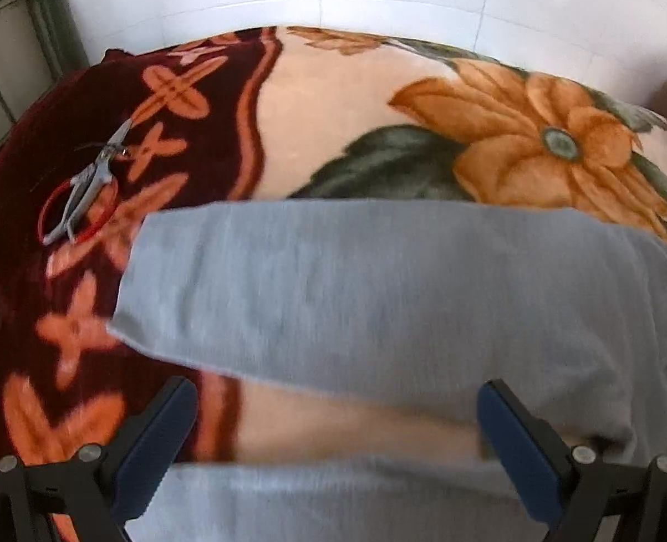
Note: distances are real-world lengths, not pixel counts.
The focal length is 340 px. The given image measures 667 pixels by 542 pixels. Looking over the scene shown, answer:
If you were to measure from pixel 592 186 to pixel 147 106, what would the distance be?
63.3 centimetres

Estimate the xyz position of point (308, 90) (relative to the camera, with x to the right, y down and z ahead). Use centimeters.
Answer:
(-3.3, -23.8, 40.1)

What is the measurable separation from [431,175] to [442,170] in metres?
0.02

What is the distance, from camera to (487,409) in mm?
92

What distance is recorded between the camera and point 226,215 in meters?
0.28

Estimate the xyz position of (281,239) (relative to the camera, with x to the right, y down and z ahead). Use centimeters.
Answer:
(-4.2, -2.6, 27.4)

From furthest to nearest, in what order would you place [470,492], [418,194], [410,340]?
[418,194], [410,340], [470,492]

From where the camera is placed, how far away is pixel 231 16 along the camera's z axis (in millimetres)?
508

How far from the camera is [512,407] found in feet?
0.27

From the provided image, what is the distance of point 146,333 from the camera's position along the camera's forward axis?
0.738ft

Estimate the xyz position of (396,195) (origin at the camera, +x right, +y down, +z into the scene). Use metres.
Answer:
(0.060, -0.073, 0.319)

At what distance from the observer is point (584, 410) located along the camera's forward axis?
0.18 meters

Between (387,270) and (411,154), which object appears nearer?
(387,270)

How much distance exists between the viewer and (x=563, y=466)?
5.5cm

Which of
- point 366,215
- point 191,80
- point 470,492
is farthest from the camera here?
point 191,80

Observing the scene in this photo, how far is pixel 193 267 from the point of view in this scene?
0.25 metres

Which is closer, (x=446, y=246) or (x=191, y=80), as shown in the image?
(x=446, y=246)

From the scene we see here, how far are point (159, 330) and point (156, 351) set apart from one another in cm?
1.6

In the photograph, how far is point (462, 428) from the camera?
18.9 cm

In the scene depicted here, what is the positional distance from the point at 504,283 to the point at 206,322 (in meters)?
0.23

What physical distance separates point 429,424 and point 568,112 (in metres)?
0.55

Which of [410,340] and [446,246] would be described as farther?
[446,246]

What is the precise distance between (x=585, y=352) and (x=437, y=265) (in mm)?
145
